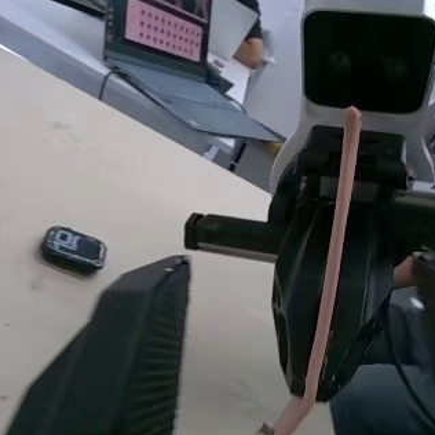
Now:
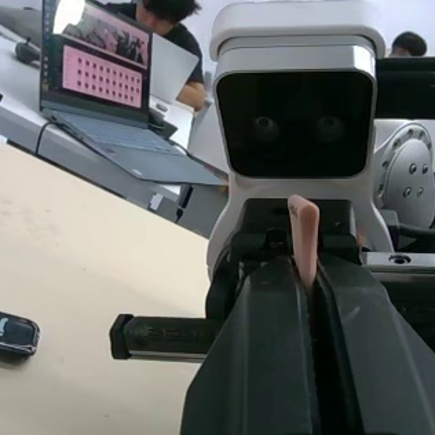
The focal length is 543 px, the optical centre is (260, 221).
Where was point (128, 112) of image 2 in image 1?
[187, 65]
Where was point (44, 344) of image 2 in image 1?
[110, 262]
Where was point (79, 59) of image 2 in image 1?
[142, 11]
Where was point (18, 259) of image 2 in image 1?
[87, 189]
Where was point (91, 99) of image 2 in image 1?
[152, 51]
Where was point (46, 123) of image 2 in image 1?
[109, 72]
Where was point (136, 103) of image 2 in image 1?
[195, 57]
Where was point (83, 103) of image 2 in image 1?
[144, 55]
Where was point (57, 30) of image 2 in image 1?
out of view
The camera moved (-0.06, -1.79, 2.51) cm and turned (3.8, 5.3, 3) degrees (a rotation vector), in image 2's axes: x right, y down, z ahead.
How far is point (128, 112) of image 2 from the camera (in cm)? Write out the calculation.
In image 1: (187, 65)
Lens distortion: small
With the camera's turn undone = (187, 65) rotated by (-3.8, -5.3, -3) degrees = (130, 106)
Shift in y = 106 - 112 = -6 px, too small to triangulate
Depth by eye ~ 109.1 cm
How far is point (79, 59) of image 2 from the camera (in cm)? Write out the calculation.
In image 1: (142, 11)
Lens distortion: small
With the camera's turn undone = (142, 11) rotated by (-3.8, -5.3, -3) degrees = (81, 54)
Shift in y = 54 - 59 = -5 px, too small to triangulate
Depth by eye ~ 97.7 cm
